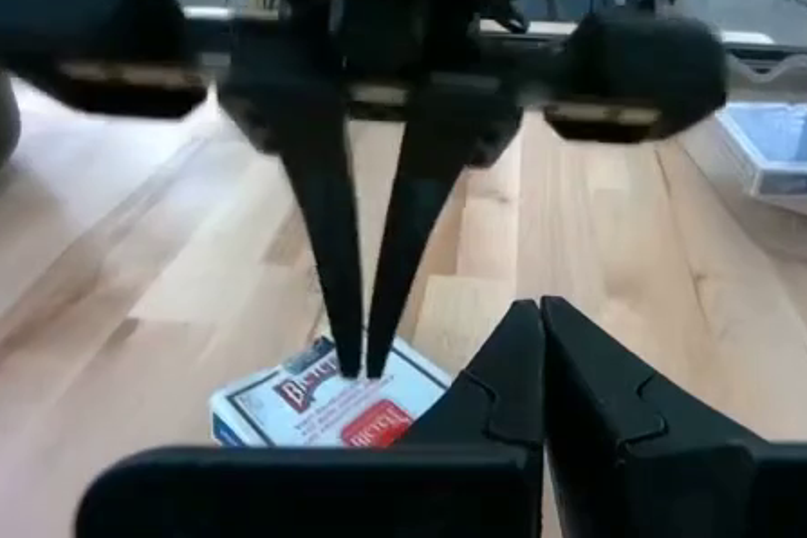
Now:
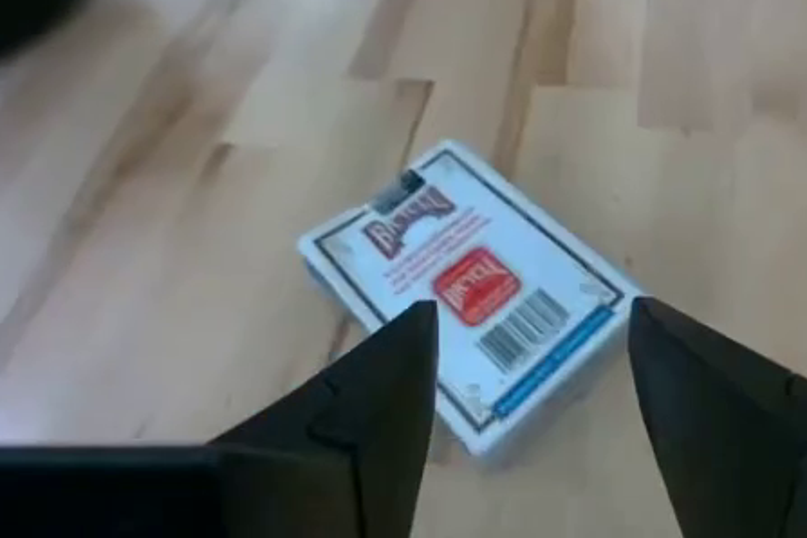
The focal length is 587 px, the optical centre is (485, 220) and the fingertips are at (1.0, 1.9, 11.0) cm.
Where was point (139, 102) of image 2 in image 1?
[43, 280]
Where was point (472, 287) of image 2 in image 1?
[377, 434]
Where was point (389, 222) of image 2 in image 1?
[300, 381]
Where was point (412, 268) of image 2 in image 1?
[322, 419]
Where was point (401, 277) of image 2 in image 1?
[311, 427]
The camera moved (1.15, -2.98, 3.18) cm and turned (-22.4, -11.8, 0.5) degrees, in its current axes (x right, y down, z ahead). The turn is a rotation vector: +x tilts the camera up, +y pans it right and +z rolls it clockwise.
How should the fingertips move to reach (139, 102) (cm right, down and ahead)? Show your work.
In image 1: (43, 280)
Lens distortion: small
With the camera's turn undone = (43, 280) rotated by (22.4, 11.8, -0.5) degrees = (198, 55)
Parallax in x = 198 - 139 = 59 px
Pixels from centre = 198 - 485 = -287 px
Depth = (focal length * move right - pixels from centre * move ahead) / parallax = (587 * 1.15 - (-287) * 3.18) / 59 = (675.05 - (-912.66)) / 59 = 1587.71 / 59 = 26.9 cm
Right of the camera: about -16.0 cm
Down from the camera: about -5.5 cm
From the fingertips = (right, down, depth) - fingertips = (-16.0, -5.5, 26.9) - (1.0, 1.9, 11.0) = (-17.0, -7.4, 15.9) cm
Would the fingertips close on that exact spot? no
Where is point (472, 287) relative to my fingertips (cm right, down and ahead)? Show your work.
In image 1: (377, 434)
Lens distortion: small
With the camera's turn undone = (377, 434) rotated by (22.4, 11.8, -0.5) degrees = (504, 194)
Parallax in y = 194 - 287 = -93 px
Pixels from centre = 194 - 220 = -26 px
Depth = (focal length * move down - pixels from centre * move ahead) / parallax = (587 * (-2.98) - (-26) * 3.18) / (-93) = (-1749.26 - (-82.68)) / (-93) = -1666.58 / (-93) = 17.9 cm
Right of the camera = (x - centre x) * depth / focal length = (472 - 485) * 17.9 / 587 = -0.4 cm
Down from the camera = (y - centre y) * depth / focal length = (287 - 220) * 17.9 / 587 = 2.0 cm
From the fingertips = (right, down, depth) - fingertips = (-0.4, 2.0, 17.9) - (1.0, 1.9, 11.0) = (-1.4, 0.1, 6.9) cm
Would the fingertips close on that exact spot? no
